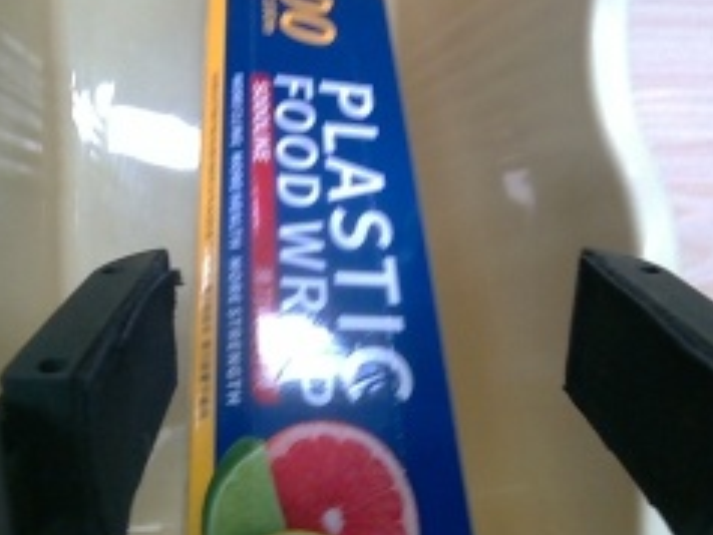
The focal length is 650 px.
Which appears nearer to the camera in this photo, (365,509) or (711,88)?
(365,509)

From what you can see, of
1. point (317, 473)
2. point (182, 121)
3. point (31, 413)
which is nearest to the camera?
point (31, 413)

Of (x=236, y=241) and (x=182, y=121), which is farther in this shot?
(x=182, y=121)

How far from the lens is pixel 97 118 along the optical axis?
247mm

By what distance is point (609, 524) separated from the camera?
15.5cm

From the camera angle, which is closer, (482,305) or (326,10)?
(326,10)

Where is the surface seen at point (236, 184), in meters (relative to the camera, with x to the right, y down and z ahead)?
(-0.028, -0.019, 0.148)

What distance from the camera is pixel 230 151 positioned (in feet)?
0.497

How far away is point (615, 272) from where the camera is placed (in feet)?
0.311

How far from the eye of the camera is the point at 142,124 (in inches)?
9.94

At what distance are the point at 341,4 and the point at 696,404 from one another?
0.470ft

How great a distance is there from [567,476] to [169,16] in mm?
216

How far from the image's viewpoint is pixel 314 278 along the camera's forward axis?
0.144 meters

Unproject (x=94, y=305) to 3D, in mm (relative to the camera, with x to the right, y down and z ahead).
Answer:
(-34, 5, 83)

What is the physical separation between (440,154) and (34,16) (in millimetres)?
154

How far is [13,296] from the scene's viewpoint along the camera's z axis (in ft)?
0.639

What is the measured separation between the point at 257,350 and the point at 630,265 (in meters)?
0.073

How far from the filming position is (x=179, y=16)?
0.833ft

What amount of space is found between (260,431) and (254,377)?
11 mm

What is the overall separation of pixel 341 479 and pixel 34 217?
154 mm

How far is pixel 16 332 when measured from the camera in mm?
198

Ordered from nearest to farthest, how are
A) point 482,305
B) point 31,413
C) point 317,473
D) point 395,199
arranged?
point 31,413
point 317,473
point 395,199
point 482,305

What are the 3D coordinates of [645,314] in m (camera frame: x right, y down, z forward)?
(0.037, 0.006, 0.086)
